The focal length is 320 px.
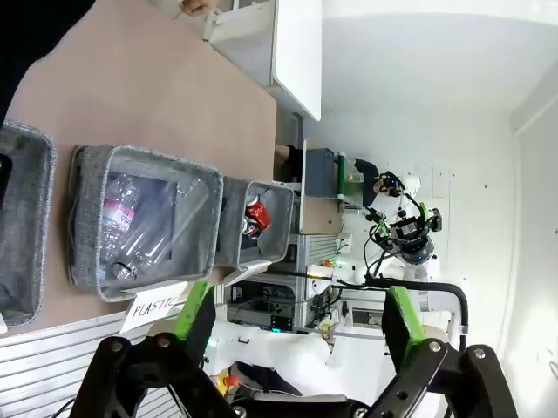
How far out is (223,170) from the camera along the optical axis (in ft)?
2.652

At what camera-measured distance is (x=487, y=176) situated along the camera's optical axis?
2685mm

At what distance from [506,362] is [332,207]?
2.293 metres

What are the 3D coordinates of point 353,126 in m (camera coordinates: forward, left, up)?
(3.372, -0.832, 0.970)

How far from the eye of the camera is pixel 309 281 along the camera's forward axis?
2087mm

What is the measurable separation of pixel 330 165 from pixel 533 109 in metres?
2.015

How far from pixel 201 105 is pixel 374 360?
185.9 centimetres

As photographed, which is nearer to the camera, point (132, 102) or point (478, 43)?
point (132, 102)

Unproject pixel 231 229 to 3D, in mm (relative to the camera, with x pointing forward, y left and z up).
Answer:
(732, 110, -37)

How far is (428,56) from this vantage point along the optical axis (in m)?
2.056

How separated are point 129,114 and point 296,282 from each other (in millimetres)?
1641

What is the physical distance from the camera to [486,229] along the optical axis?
2.675 meters

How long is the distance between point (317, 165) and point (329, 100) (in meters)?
1.647

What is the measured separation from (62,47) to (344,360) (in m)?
2.115

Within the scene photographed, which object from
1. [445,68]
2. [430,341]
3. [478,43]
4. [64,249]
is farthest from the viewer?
[445,68]

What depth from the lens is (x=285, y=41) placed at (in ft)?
3.768

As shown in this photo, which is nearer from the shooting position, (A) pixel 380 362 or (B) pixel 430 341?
(B) pixel 430 341

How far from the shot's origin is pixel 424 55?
6.769ft

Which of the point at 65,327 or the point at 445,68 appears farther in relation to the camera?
the point at 445,68

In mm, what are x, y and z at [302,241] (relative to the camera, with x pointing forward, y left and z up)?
(2056, -152, -183)

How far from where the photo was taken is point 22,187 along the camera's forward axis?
0.305 m

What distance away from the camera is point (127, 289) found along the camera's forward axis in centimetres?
48.1

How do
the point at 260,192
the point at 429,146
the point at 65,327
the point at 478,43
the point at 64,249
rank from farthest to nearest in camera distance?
the point at 429,146 → the point at 478,43 → the point at 260,192 → the point at 65,327 → the point at 64,249
